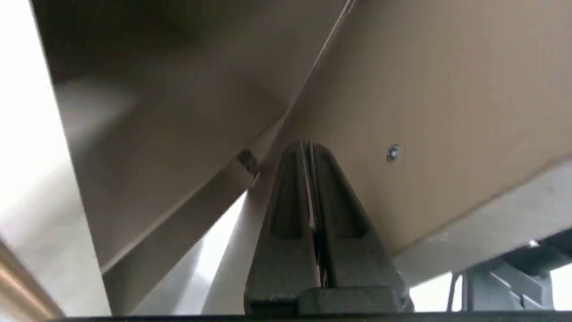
[request] Which sits further from the lens, the point at (197, 78) or the point at (133, 198)?
[reply] For the point at (133, 198) versus the point at (197, 78), the deeper object is the point at (197, 78).
[request] How much is the distance from the point at (256, 124) to the point at (197, 78) (inches)?
[reply] The straight-line distance between the point at (256, 124) and the point at (197, 78) is 4.7 inches.
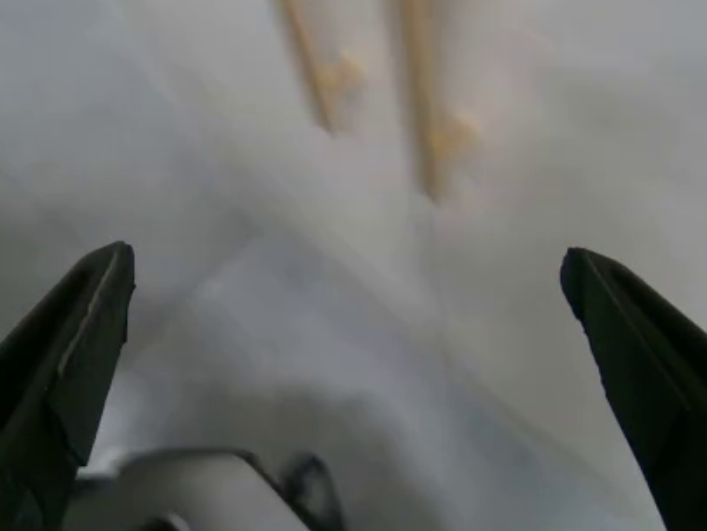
[request] Which sits further from the lens, the point at (449, 460) or the point at (37, 145)?
[reply] For the point at (37, 145) versus the point at (449, 460), the deeper object is the point at (449, 460).
[request] How much is the distance from the point at (552, 79) to the point at (327, 378) (inches)?
[reply] The straight-line distance between the point at (552, 79) and the point at (327, 378) is 27.2 inches.
